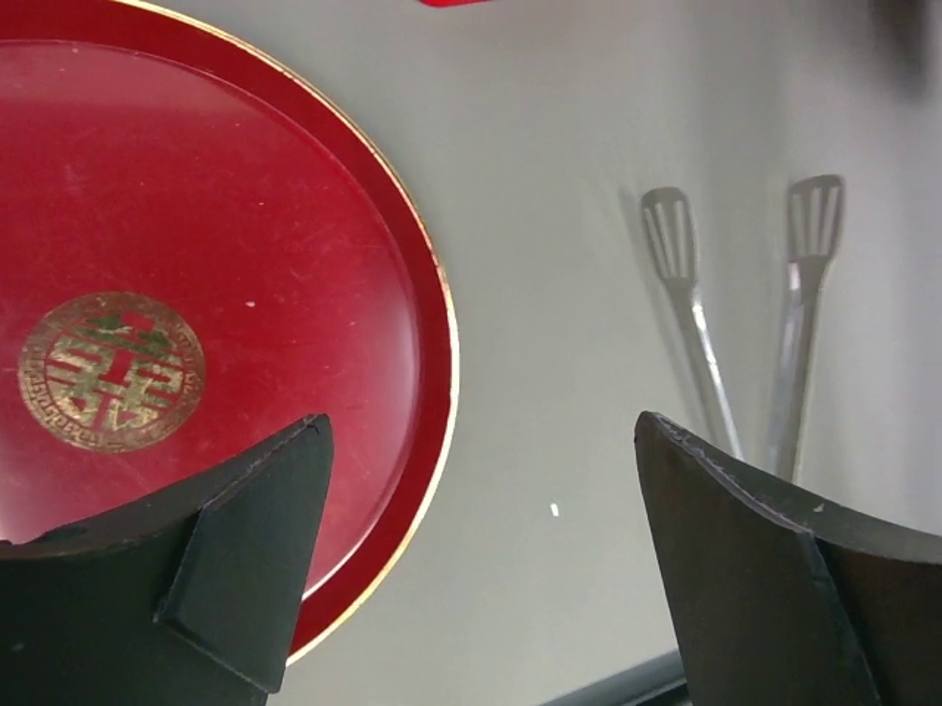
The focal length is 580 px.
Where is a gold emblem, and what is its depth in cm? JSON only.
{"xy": [112, 368], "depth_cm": 24.9}
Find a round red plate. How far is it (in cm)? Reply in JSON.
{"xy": [221, 272], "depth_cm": 26.5}
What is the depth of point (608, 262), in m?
0.351
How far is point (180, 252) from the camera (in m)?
0.258
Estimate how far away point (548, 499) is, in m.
0.343
